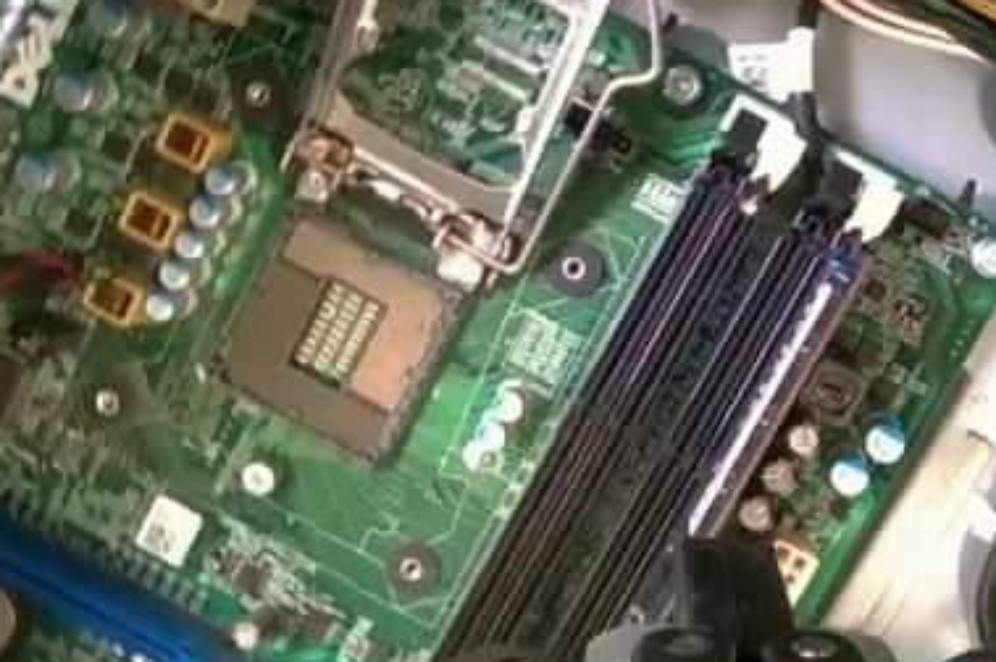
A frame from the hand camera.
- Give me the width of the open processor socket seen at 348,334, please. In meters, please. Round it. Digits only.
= 0.04
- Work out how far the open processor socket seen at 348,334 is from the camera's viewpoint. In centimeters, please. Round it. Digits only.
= 22
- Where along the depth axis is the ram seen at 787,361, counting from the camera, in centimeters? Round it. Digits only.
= 20
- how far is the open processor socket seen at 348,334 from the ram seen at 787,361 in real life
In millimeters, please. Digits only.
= 92
